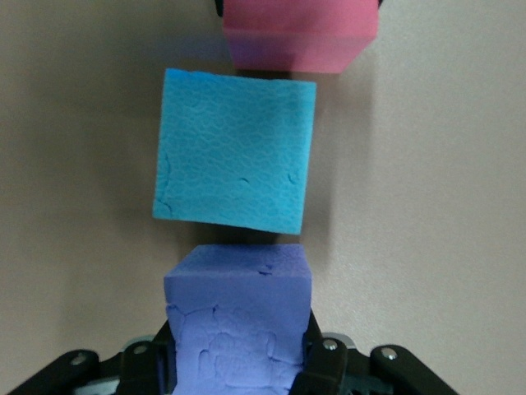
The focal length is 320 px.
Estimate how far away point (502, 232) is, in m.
0.179
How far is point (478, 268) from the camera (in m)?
0.181
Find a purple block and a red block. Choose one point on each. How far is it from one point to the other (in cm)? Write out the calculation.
Purple block: pixel (239, 321), depth ≈ 12.0 cm
Red block: pixel (297, 33), depth ≈ 12.6 cm
Gap in the image plane ≈ 11.4 cm
Depth gap = 12.6 - 12.0 = 0.6 cm
Total distance = sqrt(gap in the image plane^2 + depth gap^2) = sqrt(11.4^2 + 0.6^2) = 11.4 cm
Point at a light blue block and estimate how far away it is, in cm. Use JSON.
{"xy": [234, 148], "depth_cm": 12.2}
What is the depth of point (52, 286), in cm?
19.4
